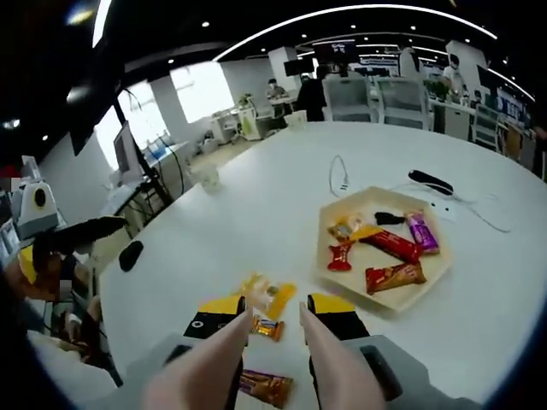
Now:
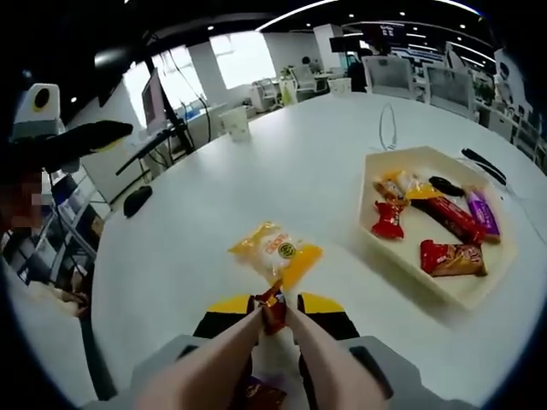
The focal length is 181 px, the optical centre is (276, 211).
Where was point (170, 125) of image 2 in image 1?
[146, 177]
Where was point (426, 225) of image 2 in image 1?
[370, 255]
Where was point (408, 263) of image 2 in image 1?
[352, 288]
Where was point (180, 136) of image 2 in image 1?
[155, 186]
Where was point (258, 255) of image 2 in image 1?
[254, 297]
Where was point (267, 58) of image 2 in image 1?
[225, 88]
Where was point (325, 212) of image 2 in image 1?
[293, 257]
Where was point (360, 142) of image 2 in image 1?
[316, 186]
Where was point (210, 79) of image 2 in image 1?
[172, 114]
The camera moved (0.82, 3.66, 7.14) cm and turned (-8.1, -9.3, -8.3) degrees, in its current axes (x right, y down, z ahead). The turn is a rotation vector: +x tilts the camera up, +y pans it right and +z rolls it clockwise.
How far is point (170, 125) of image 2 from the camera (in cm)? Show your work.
Same point in image 1: (146, 177)
Lens distortion: too large to triangulate
Depth by eye ~ 50.2 cm
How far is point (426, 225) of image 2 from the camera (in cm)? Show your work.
Same point in image 1: (370, 255)
Lens distortion: too large to triangulate
Depth by eye ~ 13.1 cm
